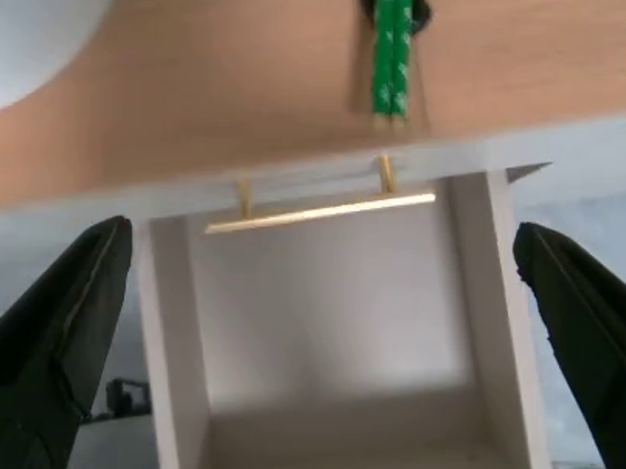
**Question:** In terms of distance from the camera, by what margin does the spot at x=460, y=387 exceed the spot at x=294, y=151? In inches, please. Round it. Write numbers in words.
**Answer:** fifteen inches

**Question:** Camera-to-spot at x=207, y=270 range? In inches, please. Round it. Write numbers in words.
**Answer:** twenty-four inches

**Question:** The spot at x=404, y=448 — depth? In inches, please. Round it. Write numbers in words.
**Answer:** twenty-three inches

